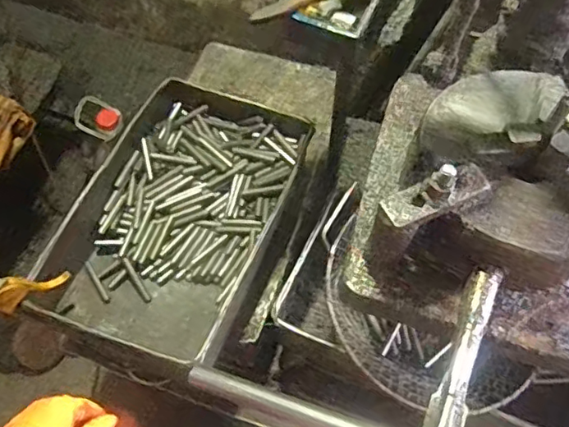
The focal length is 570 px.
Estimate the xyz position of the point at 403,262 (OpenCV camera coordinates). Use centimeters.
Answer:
(10.8, 4.4, 51.4)

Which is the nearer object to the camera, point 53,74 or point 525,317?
point 525,317

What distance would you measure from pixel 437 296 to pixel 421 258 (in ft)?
0.122

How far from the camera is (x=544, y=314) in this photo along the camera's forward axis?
0.511 metres

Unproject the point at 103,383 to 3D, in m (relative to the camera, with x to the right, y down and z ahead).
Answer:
(-0.456, 0.427, 1.421)

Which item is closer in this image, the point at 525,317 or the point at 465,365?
the point at 465,365

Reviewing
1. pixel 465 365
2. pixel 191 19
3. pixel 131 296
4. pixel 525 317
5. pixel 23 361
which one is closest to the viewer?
pixel 465 365

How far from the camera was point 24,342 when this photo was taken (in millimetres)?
1353

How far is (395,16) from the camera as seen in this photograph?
2.182ft

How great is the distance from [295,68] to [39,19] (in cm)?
126.5

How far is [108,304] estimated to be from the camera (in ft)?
2.888

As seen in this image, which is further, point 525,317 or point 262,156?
point 262,156

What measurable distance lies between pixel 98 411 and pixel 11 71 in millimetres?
994

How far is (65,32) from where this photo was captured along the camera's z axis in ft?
6.573

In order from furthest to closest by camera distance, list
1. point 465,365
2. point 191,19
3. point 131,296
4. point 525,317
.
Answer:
point 191,19
point 131,296
point 525,317
point 465,365

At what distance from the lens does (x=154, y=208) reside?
0.934 meters

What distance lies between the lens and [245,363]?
0.947 metres

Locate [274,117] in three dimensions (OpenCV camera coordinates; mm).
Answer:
(-17, -167, 985)

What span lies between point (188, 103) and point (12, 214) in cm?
70.1

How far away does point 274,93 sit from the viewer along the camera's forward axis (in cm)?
113.6

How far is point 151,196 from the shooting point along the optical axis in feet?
3.093

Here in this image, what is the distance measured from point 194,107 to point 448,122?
59.5cm

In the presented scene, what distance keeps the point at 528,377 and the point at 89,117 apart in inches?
43.43
